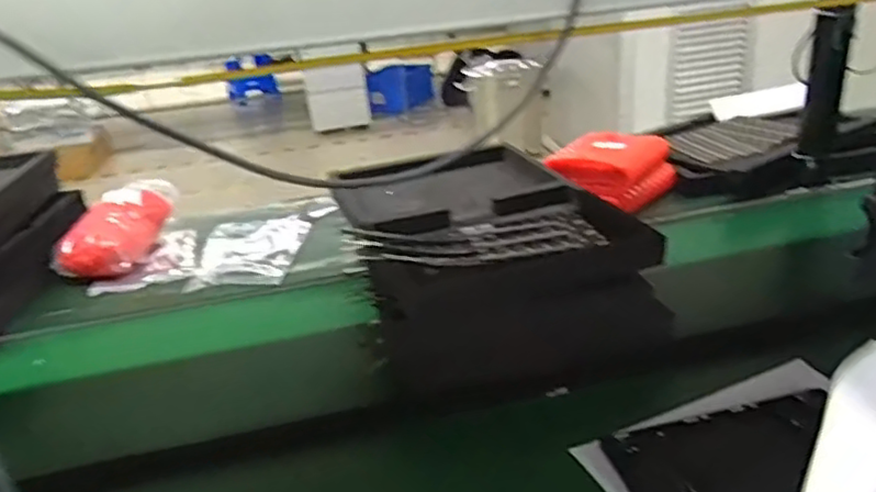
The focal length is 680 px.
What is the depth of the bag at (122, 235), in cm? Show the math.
Endpoints: (163, 179), (74, 277)
Real size ≈ 21.2 cm
Size in pixels = √((163 - 74)² + (277 - 179)²) = 132 px
Distance from the camera = focal length × real size / size in pixels = 680 × 21.2 / 132 = 109.2 cm
